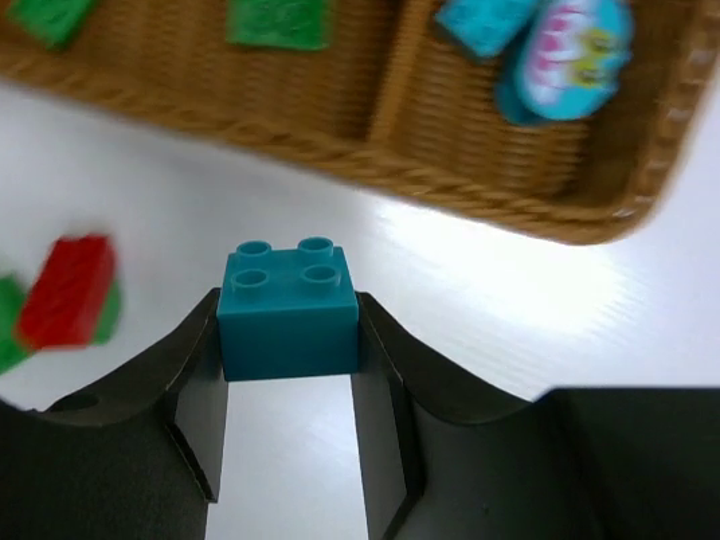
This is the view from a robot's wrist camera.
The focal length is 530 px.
**Question:** In terms of width, is the cyan lego at pixel (x=288, y=308) larger than 5cm?
**Answer:** no

**Question:** Okay, so there's the tray at pixel (x=387, y=109). Is the cyan lego at pixel (x=288, y=308) farther from the camera than that, or closer?
**Answer:** closer

**Question:** Does the cyan lego at pixel (x=288, y=308) need to move down or up in the image so that it reaches the green brick at pixel (x=53, y=6)?
**Answer:** up

**Question:** Direction check: does moving the tray at pixel (x=387, y=109) to the green brick at pixel (x=53, y=6) mean going left or right in the image?
**Answer:** left

**Question:** left or right: which way does the cyan lego at pixel (x=288, y=308) go to reach the green brick at pixel (x=53, y=6)?
**Answer:** left

